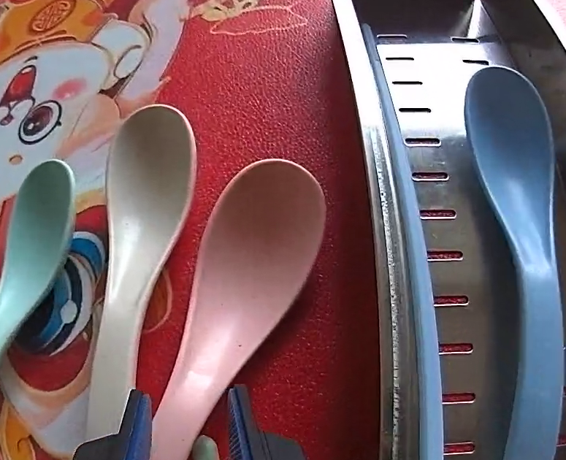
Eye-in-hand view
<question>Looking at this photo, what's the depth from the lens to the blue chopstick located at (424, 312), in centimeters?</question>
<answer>~13.9 cm.</answer>
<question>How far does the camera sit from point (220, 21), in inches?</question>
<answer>~8.7 in.</answer>
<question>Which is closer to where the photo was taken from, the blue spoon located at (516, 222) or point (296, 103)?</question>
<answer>The blue spoon located at (516, 222).</answer>
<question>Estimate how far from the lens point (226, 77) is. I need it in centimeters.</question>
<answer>~19.9 cm.</answer>
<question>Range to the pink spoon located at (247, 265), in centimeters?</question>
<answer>~14.2 cm.</answer>
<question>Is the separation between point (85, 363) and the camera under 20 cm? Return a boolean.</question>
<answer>True</answer>
